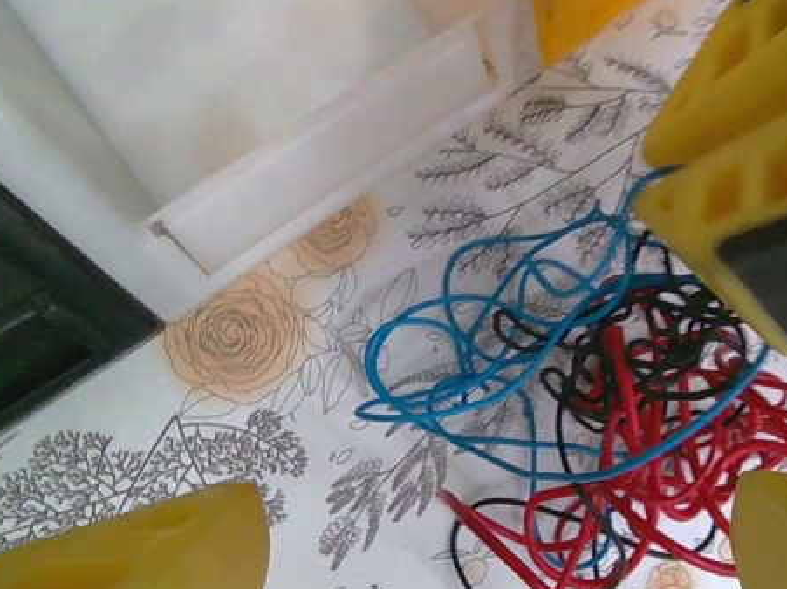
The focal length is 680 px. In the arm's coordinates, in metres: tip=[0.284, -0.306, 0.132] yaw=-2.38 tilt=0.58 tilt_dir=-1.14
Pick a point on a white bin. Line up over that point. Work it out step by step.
White bin: at (189, 42)
Spot straight below the gripper: (415, 412)
Gap right in the picture ~ -0.066 m
Gap up in the picture ~ 0.110 m
Picture right, in the arm's axes = (cos(yaw), sin(yaw)) = (cos(-2.38), sin(-2.38)) = (-0.724, -0.690)
Picture up, in the arm's axes = (-sin(yaw), cos(yaw)) = (0.690, -0.724)
Move = gap right * picture right + gap up * picture up = -0.066 * (-0.724, -0.690) + 0.110 * (0.690, -0.724) = (0.124, -0.034) m
Goal = tip + move = (0.284, -0.306) + (0.124, -0.034) = (0.408, -0.340) m
Distance to move = sqrt(0.124**2 + (-0.034)**2) = 0.129 m
Lined up before moving (within 0.02 m)? 0.129 >= 0.02, so no
